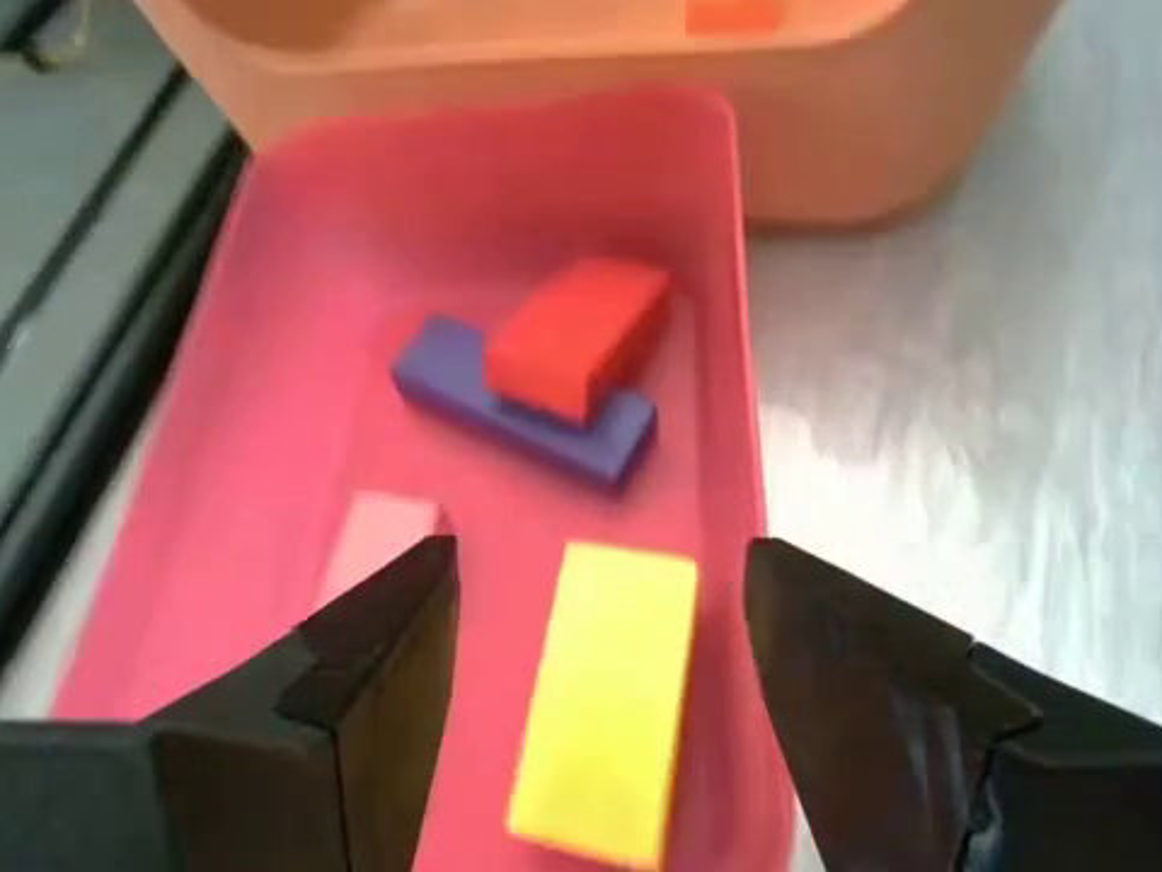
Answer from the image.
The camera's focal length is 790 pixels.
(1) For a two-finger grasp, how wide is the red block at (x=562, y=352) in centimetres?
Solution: Approximately 3 cm
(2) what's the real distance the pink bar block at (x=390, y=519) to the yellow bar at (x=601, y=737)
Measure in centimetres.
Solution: Approximately 8 cm
